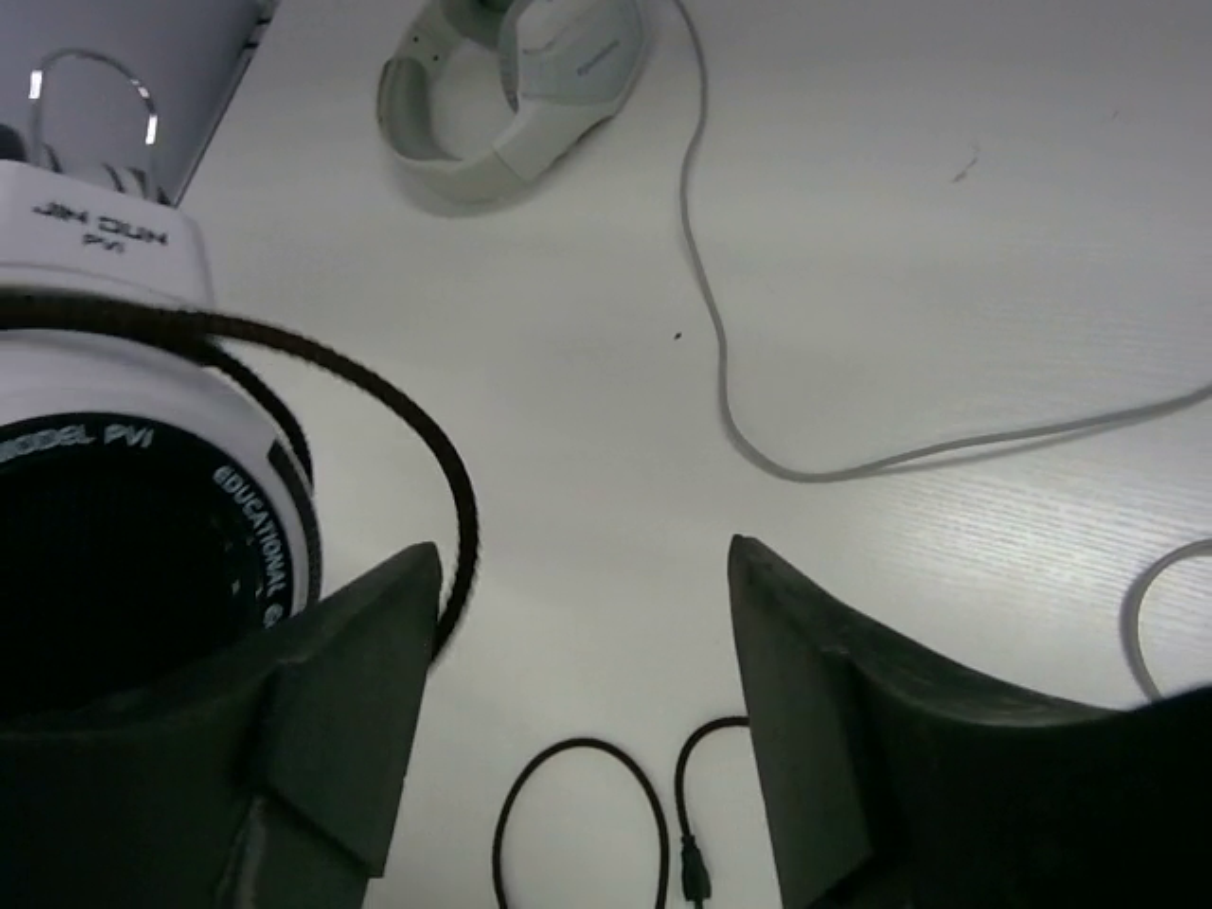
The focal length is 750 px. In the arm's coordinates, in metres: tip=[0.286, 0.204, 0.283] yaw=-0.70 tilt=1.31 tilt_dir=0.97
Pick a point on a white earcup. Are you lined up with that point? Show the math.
White earcup: pixel (582, 50)
Where the gripper would land if lowered straight down: (780, 693)
Offset right in the picture ≈ -0.071 m
Offset up in the picture ≈ 0.382 m
Picture right, in the arm's axes = (cos(yaw), sin(yaw)) = (cos(-0.70), sin(-0.70)) = (0.765, -0.644)
Picture up, in the arm's axes = (-sin(yaw), cos(yaw)) = (0.644, 0.765)
Move = offset right · picture right + offset up · picture up = -0.071 · (0.765, -0.644) + 0.382 · (0.644, 0.765) = (0.192, 0.338) m
Goal = tip + move = (0.286, 0.204) + (0.192, 0.338) = (0.478, 0.542) m
Distance to move = √(0.192² + 0.338²) = 0.389 m
Lined up (within 0.02 m)? 0.389 ≥ 0.02, so no
